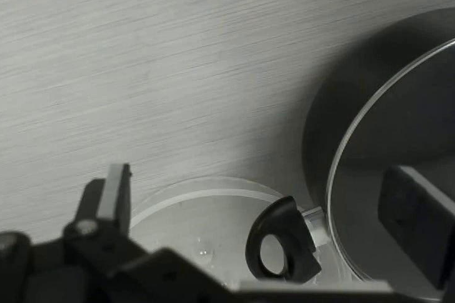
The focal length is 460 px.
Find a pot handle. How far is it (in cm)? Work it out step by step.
Position in the image: (279, 223)
Opposite edges: (247, 263), (309, 232)
Apparent span = √((309 − 247)² + (263 − 232)²) = 69 px
True span ≈ 5.7 cm
Distance = focal length × true span / apparent span = 460 × 5.7 / 69 = 38.0 cm
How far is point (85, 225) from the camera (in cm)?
11.5
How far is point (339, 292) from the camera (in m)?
0.10
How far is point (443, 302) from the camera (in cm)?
8.6
